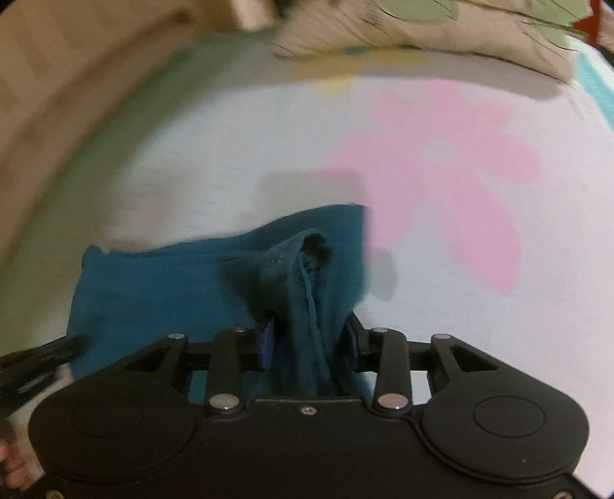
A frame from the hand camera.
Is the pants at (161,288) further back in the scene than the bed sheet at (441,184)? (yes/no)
No
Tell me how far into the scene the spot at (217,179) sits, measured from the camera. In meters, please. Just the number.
0.298
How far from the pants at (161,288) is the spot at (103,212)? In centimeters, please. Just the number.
28.1
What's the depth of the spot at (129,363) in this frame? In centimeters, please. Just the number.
7.0
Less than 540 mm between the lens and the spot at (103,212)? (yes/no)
Yes
